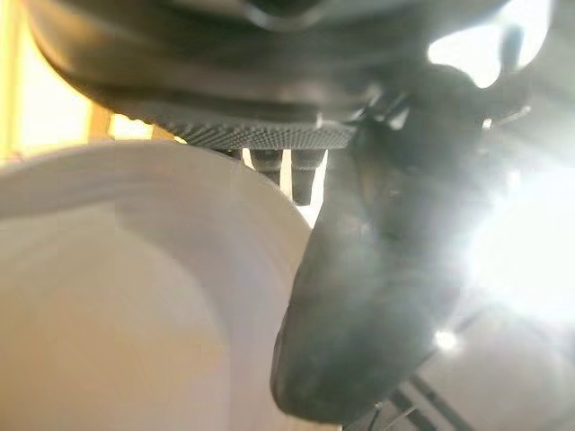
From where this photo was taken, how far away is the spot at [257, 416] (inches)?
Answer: approximately 5.2 inches
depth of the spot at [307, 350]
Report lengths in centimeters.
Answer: approximately 6.2 centimeters
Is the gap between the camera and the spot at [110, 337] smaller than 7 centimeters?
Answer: no
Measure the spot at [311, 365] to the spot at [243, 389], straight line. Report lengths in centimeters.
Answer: approximately 9.0 centimeters
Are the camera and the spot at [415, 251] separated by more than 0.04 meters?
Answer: yes
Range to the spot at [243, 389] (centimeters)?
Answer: approximately 13.3 centimeters
